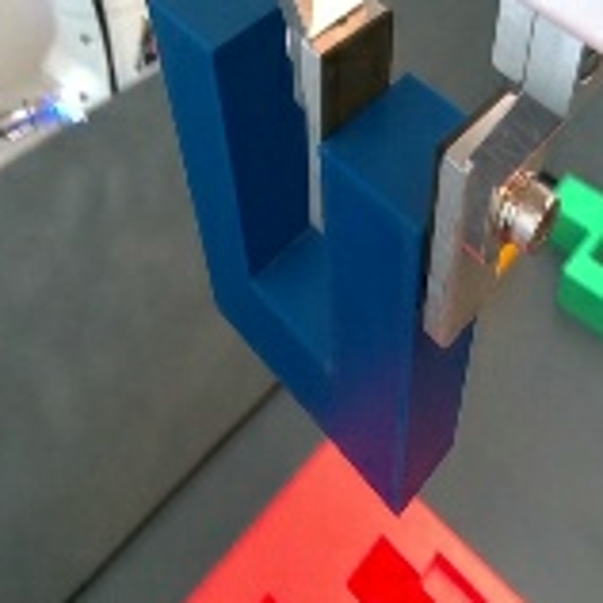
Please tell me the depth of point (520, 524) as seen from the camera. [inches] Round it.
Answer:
Somewhere near 16 inches.
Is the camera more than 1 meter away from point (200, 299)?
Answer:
Nope.
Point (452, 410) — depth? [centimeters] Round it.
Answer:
It's about 19 centimeters away.
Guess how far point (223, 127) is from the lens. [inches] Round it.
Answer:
That's 7 inches.
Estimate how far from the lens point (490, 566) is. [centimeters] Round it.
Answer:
Depth: 40 centimeters.
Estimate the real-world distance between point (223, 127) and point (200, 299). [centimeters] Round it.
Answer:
About 30 centimeters, straight-line.
